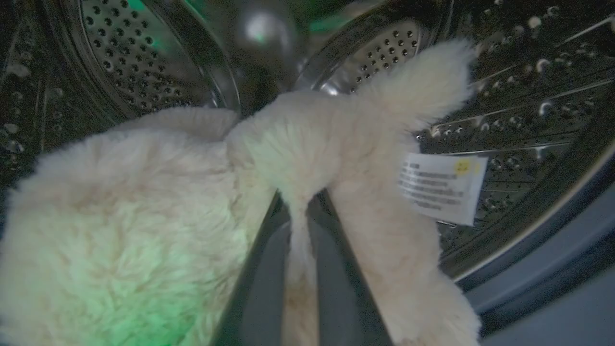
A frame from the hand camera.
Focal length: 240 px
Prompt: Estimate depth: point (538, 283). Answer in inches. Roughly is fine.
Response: The depth is 5 in.

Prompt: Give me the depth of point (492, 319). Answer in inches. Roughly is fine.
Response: I'd say 5 in.

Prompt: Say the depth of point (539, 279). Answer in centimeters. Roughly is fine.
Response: About 12 cm.

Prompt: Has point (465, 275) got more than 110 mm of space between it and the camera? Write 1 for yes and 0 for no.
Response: 1

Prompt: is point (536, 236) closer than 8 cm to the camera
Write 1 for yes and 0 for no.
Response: 0

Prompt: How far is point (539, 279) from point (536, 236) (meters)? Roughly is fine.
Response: roughly 0.03 m

